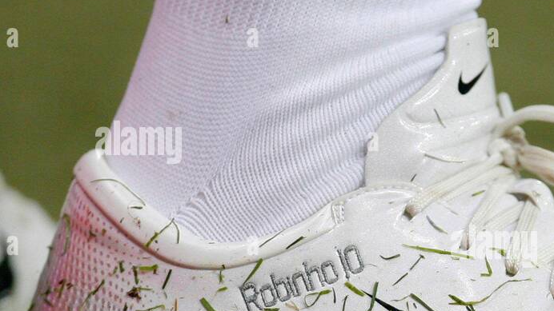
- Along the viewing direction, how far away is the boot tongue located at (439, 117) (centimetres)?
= 50.0
